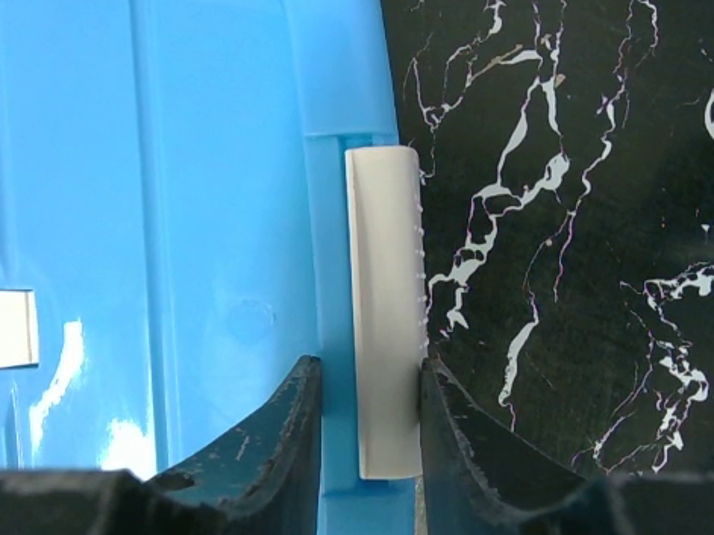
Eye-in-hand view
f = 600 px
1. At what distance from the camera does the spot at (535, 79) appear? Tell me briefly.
The camera is 0.321 metres from the spot at (535, 79).
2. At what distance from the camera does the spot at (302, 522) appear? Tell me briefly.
The camera is 0.092 metres from the spot at (302, 522).
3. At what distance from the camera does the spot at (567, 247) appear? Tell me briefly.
The camera is 0.317 metres from the spot at (567, 247).
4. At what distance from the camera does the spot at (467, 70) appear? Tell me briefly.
The camera is 0.325 metres from the spot at (467, 70).
